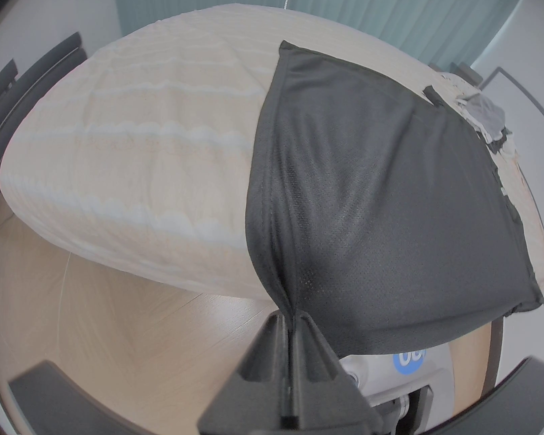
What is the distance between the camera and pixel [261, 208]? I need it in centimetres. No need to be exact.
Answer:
About 11 cm.
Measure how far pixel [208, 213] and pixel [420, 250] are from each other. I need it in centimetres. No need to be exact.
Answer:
About 17 cm.
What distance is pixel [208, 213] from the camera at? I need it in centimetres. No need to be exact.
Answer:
About 11 cm.
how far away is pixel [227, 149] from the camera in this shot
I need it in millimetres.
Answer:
About 130 mm.
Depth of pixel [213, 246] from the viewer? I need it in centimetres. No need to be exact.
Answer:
About 12 cm.
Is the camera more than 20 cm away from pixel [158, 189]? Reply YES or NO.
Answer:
NO.
